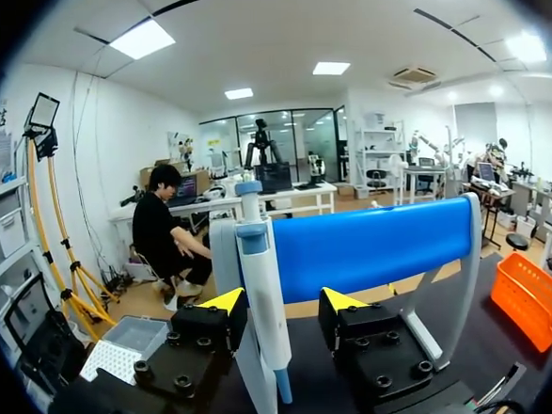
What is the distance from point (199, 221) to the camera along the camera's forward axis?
10.166ft

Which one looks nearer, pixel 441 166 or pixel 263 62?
pixel 441 166

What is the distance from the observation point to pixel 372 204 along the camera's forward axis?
2.41 m

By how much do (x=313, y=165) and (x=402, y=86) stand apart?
357.5cm

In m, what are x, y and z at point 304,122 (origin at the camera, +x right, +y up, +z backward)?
(0.813, 2.480, -5.468)

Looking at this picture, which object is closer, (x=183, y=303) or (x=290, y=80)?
(x=183, y=303)

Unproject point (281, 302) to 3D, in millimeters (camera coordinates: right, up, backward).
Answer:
(4, -67, -129)

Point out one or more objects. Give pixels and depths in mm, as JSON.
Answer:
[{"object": "pipette", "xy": [258, 272], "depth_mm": 119}]

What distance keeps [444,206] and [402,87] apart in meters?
4.79

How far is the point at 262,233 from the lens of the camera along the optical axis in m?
0.12

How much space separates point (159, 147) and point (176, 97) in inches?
47.91

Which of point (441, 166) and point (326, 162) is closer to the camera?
point (441, 166)

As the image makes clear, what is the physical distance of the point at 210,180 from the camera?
363.4 cm

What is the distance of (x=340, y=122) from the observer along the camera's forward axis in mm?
5203

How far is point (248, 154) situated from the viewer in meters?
2.98

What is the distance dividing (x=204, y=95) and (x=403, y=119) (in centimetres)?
481.1

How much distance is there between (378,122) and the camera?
384.3cm

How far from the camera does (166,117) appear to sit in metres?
3.44
